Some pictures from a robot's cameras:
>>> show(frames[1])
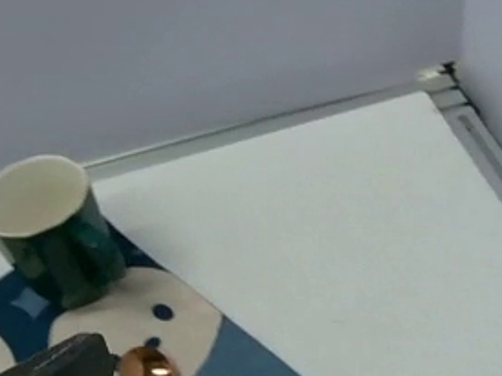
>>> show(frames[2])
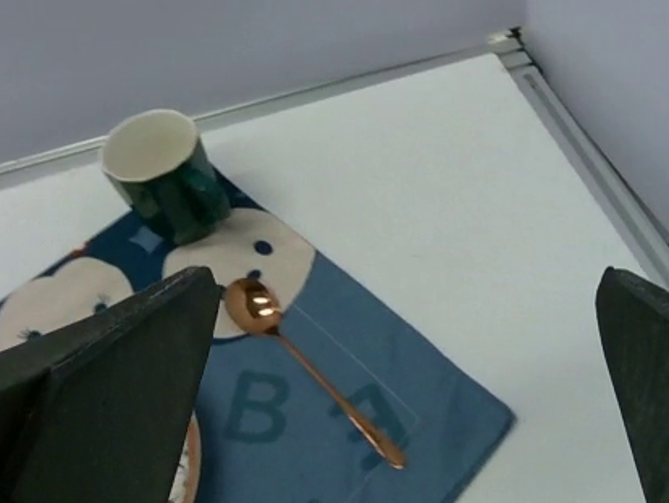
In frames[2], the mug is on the left.
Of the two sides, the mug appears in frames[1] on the left.
